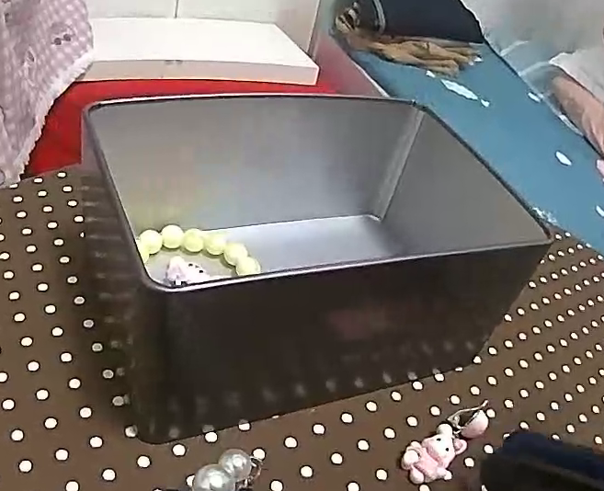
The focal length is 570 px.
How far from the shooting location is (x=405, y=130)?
0.821 ft

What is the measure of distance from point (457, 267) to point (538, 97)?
1.52 meters

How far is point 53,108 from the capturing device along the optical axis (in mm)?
1060

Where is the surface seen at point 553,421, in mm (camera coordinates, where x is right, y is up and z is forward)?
(109, -68, 216)

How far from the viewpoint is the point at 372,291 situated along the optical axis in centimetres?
15.6

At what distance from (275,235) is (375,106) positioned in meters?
0.07

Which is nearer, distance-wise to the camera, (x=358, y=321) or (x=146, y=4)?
(x=358, y=321)

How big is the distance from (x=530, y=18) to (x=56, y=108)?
1.47 meters

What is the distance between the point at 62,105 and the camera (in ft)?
3.48

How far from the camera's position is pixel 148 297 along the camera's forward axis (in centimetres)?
12.5

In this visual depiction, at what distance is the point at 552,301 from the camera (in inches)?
10.98

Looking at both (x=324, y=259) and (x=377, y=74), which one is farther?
(x=377, y=74)

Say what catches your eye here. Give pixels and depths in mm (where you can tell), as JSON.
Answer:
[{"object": "yellow-green bead bracelet", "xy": [197, 245]}, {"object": "grey metal tin", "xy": [302, 347], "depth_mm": 161}, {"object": "charm", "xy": [436, 457], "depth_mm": 185}]

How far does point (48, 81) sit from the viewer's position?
97.6 centimetres

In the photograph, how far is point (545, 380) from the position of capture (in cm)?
23.4

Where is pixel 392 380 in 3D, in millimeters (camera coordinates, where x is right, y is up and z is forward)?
(34, -48, 204)

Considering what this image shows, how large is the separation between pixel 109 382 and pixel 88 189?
0.213 feet

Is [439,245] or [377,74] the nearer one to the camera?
[439,245]
